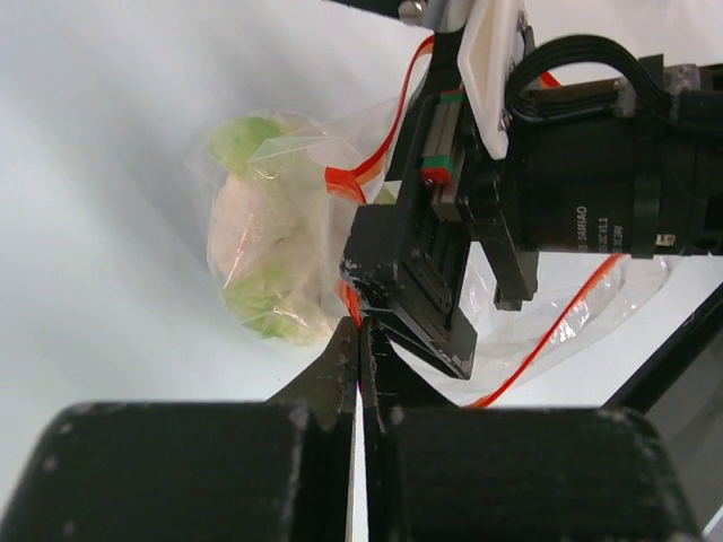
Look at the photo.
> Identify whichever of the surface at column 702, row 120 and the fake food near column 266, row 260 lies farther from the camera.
the fake food near column 266, row 260
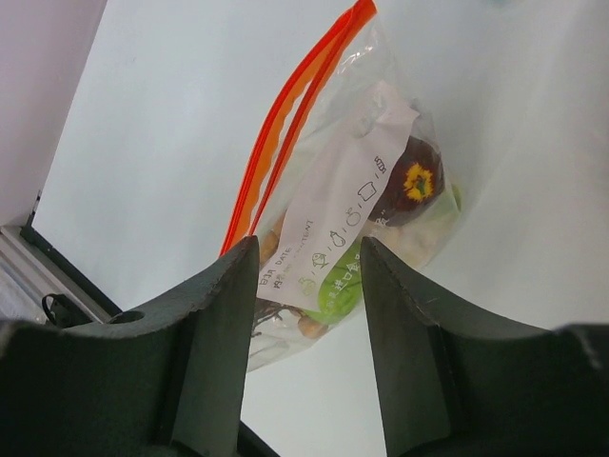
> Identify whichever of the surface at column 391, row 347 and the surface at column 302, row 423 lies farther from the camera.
the surface at column 302, row 423
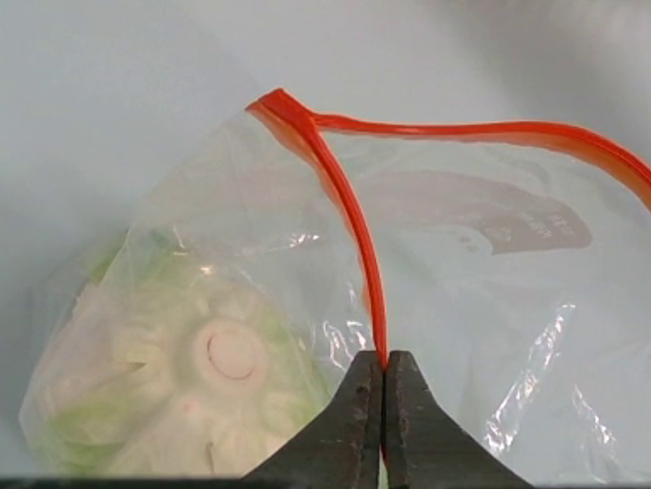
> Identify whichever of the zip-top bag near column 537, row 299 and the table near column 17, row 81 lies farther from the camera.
the zip-top bag
